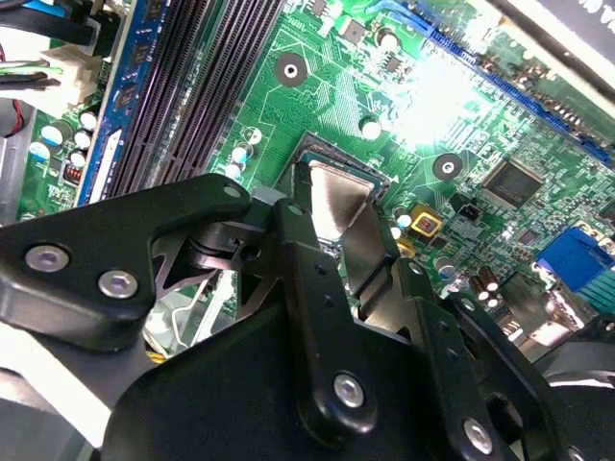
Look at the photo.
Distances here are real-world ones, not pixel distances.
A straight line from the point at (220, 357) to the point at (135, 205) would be 0.042 m long.
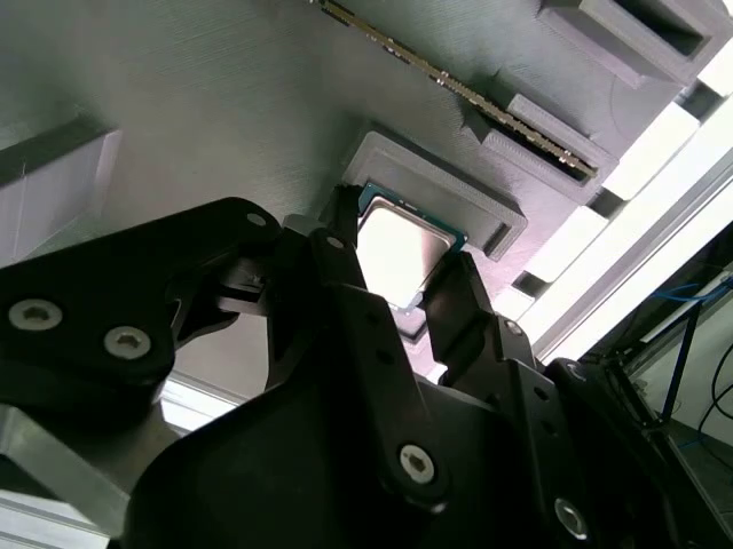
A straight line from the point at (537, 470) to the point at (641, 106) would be 0.115 m long.
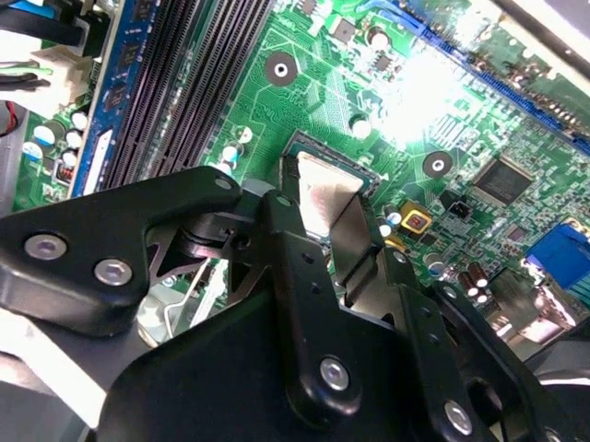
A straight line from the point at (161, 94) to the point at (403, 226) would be 0.116 m long.
